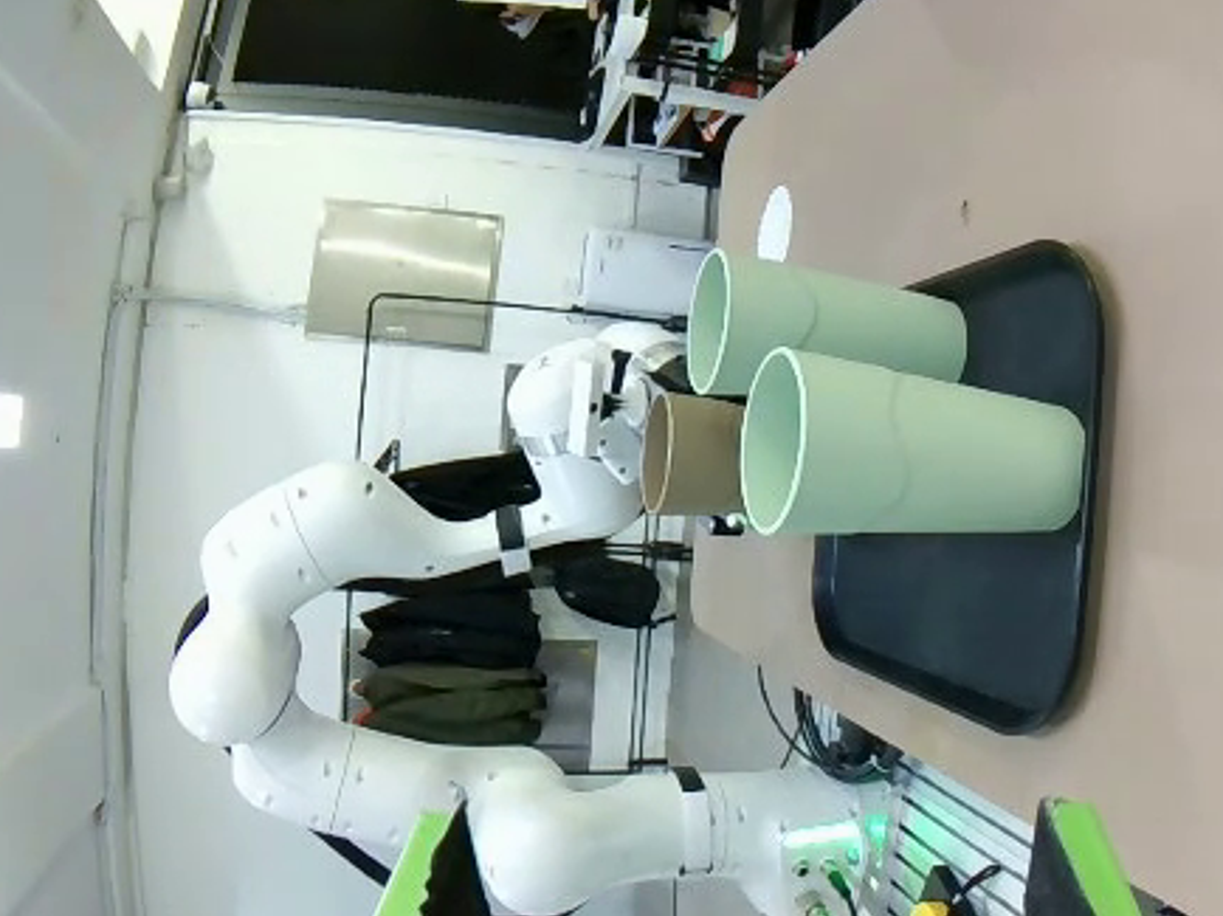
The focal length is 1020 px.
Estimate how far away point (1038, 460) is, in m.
0.48
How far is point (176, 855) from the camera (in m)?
3.86
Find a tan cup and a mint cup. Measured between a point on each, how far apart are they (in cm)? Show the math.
Tan cup: pixel (697, 432), depth: about 68.8 cm
Mint cup: pixel (753, 305), depth: about 55.5 cm
Gap in the image plane: about 6.6 cm
Depth gap = 68.8 - 55.5 = 13.3 cm
Distance = sqrt(gap in the image plane^2 + depth gap^2) = sqrt(6.6^2 + 13.3^2) = 14.8 cm
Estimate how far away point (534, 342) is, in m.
4.23
